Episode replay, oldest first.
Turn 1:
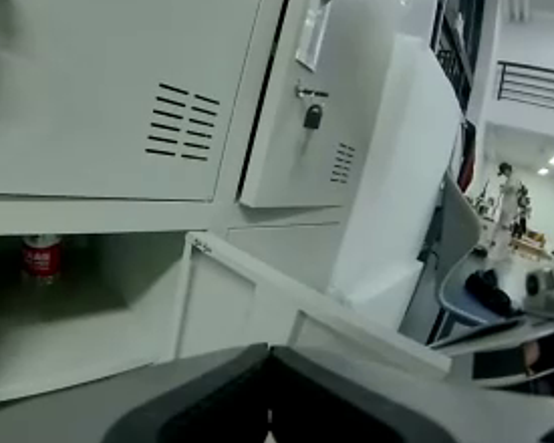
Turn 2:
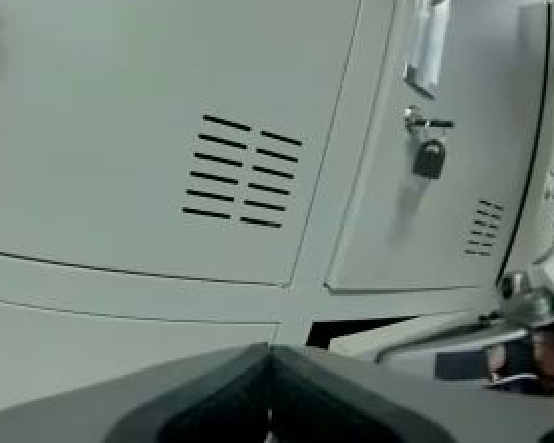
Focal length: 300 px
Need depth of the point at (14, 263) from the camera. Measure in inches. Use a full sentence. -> Relative to the camera, the point at (14, 263) sits at a depth of 5.4 inches.
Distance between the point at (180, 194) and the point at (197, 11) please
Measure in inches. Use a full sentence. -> The point at (180, 194) and the point at (197, 11) sit about 4.1 inches from each other.
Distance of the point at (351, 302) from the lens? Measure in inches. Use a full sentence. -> The z-distance from the camera to the point at (351, 302) is 9.8 inches.
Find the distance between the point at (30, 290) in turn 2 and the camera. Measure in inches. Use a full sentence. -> The camera sees the point at (30, 290) in turn 2 at a depth of 5.7 inches.
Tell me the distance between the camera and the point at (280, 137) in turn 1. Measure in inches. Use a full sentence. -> The camera is separated from the point at (280, 137) in turn 1 by 13.0 inches.
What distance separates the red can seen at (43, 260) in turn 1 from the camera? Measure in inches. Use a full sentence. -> The range from the camera to the red can seen at (43, 260) in turn 1 is 16.1 inches.
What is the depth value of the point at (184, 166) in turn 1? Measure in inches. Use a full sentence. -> The range from the camera to the point at (184, 166) in turn 1 is 10.7 inches.
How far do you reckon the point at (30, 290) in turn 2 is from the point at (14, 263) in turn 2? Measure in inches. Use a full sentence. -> The direct distance between the point at (30, 290) in turn 2 and the point at (14, 263) in turn 2 works out to 0.8 inches.
